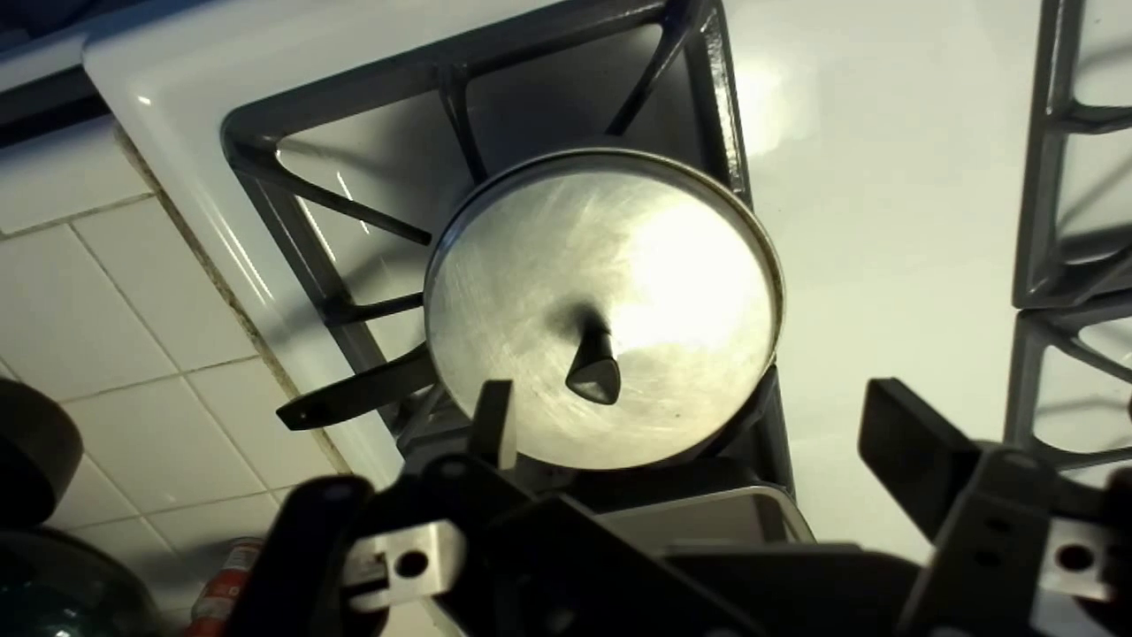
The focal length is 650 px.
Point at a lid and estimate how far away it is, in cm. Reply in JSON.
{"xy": [531, 257], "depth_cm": 26.8}
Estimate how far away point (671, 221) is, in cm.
25.8
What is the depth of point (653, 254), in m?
0.264
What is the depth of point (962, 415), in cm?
43.3
